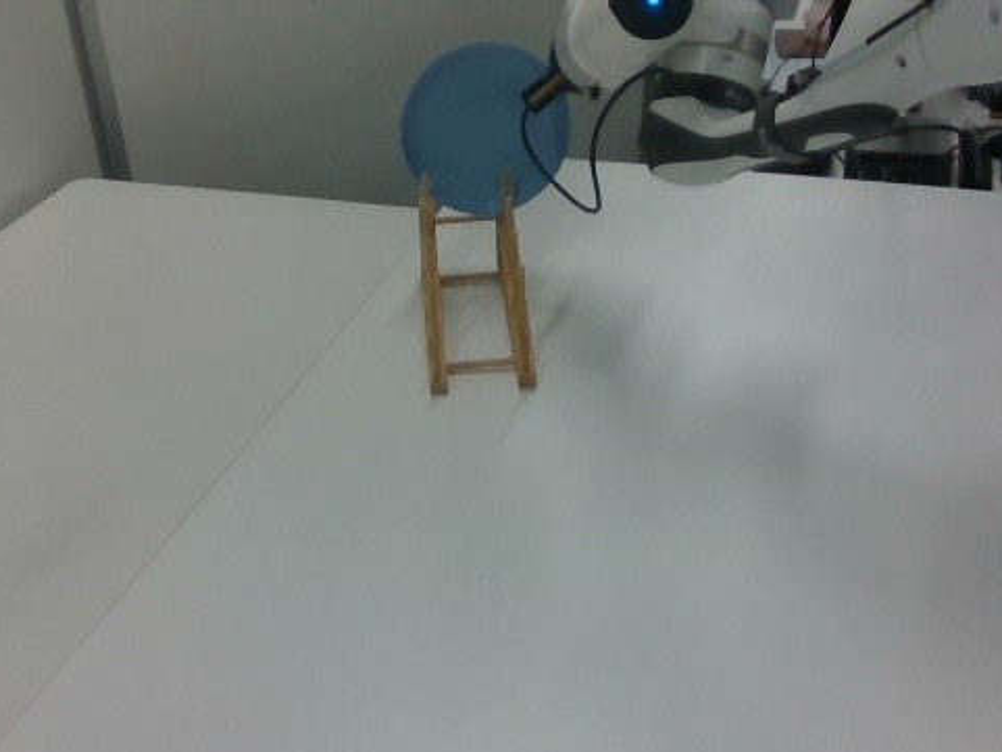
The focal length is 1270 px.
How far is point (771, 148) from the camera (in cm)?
110.0
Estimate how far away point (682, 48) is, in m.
1.159
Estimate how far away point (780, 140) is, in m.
1.084
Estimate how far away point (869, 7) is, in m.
0.985
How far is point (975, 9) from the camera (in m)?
0.911
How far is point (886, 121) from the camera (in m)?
1.032
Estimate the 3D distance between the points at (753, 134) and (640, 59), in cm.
12.4
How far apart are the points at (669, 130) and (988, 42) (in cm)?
30.4
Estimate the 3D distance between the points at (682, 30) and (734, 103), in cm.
8.9
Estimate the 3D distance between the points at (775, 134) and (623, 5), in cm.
17.4
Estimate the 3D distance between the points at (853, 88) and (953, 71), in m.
0.080
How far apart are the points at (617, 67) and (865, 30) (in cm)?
24.3
